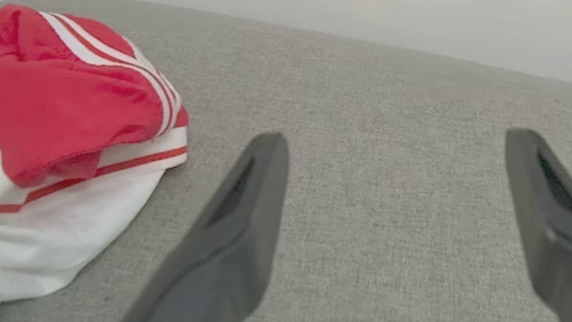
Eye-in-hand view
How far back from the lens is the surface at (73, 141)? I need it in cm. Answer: 21.1
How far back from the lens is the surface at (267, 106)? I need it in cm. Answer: 32.5
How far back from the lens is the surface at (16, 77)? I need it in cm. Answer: 21.9
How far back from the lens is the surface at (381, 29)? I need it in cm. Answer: 59.0
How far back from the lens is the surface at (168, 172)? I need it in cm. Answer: 28.7
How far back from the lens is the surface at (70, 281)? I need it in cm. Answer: 24.8
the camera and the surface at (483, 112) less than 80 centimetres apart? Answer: Yep.
